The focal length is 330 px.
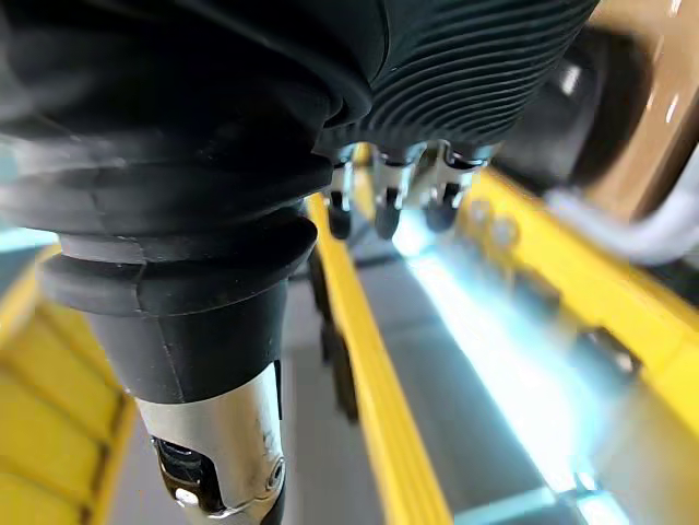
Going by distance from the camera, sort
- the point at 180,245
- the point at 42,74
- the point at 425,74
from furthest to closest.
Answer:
the point at 425,74, the point at 180,245, the point at 42,74

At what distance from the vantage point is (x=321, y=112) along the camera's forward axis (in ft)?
0.214

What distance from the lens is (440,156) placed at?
0.521 ft

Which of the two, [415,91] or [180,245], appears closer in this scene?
[180,245]

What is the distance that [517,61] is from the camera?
85mm

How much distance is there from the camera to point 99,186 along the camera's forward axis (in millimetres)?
51

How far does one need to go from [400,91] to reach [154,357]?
88mm

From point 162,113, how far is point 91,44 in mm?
10

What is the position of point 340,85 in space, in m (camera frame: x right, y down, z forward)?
(0.000, -0.036, 0.063)

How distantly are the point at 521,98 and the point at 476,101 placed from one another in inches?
0.58

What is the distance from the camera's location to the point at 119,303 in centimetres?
6.1

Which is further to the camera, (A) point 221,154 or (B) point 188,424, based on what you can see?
(B) point 188,424

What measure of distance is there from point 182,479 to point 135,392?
0.031m

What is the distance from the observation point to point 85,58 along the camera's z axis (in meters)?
0.040

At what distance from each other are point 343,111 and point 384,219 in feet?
0.376

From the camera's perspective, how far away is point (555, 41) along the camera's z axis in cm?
8.0

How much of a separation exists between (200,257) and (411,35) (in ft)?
0.207

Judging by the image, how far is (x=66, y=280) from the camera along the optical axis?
6.0cm

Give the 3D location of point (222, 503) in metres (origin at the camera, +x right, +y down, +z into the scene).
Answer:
(-0.033, 0.064, 0.092)

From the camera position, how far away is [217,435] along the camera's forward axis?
0.283ft

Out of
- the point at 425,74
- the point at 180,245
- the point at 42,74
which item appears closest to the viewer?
the point at 42,74

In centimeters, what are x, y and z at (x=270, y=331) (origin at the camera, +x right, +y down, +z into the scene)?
(-1.7, 1.4, 8.3)

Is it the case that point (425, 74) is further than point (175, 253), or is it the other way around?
point (425, 74)
